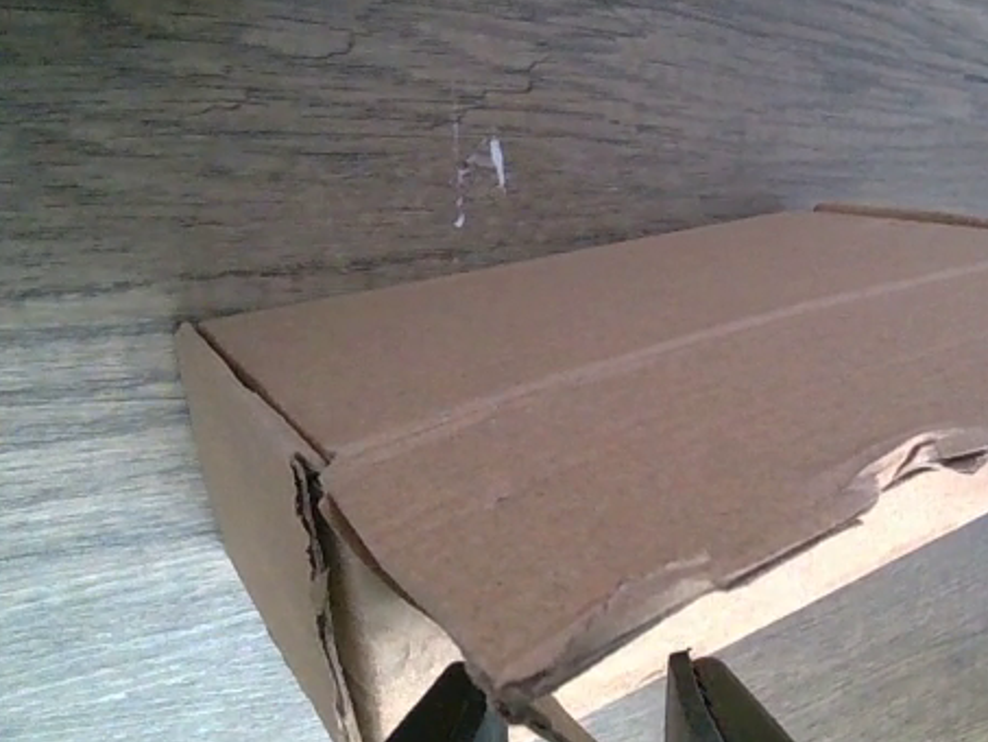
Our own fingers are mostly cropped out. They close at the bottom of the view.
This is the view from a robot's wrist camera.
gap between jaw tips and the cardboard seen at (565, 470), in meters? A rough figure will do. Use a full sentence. The gap between the jaw tips and the cardboard seen at (565, 470) is about 0.03m.
